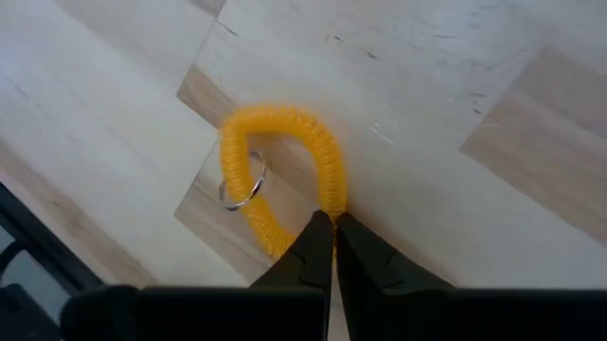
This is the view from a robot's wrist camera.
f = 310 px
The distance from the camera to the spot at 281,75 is 11.1 centimeters.
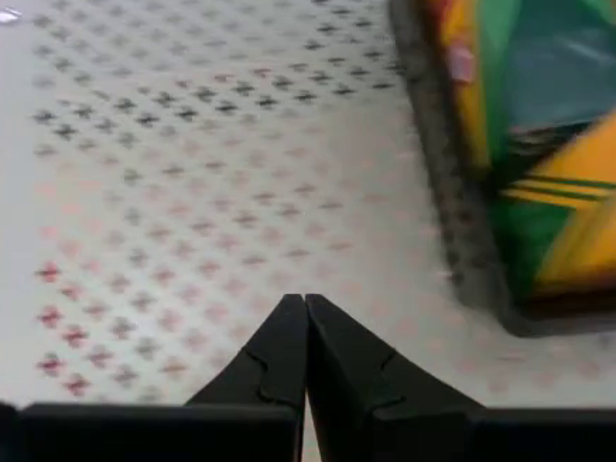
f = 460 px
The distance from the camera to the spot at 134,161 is 17.0 centimeters.
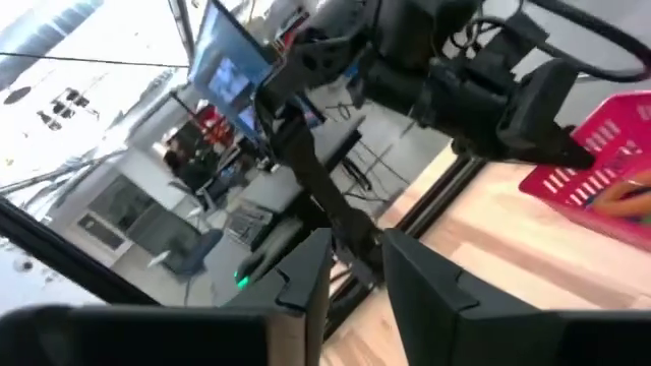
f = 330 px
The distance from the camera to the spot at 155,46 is 390.5 centimeters.
